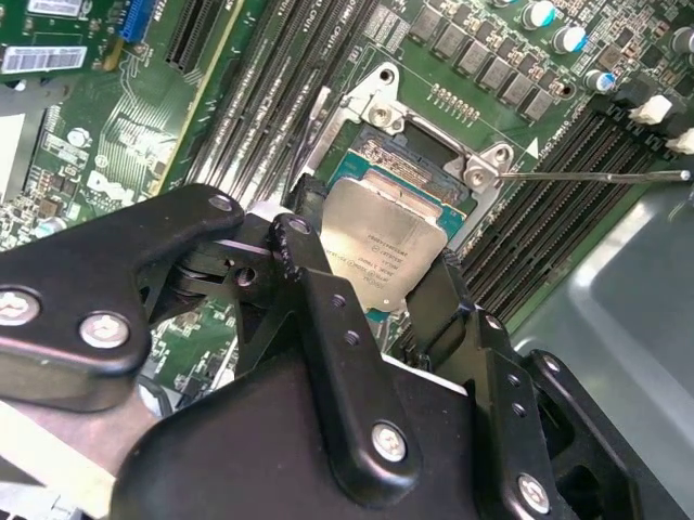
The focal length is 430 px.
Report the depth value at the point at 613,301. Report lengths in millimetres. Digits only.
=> 177
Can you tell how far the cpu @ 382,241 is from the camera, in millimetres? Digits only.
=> 144
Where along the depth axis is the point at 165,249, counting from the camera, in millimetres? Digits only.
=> 84
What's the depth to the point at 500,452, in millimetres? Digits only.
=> 73
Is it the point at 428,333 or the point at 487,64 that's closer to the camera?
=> point at 428,333
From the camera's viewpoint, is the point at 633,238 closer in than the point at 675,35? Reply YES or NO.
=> NO
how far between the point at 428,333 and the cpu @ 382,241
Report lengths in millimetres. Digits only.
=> 34
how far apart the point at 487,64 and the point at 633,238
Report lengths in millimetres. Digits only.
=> 100
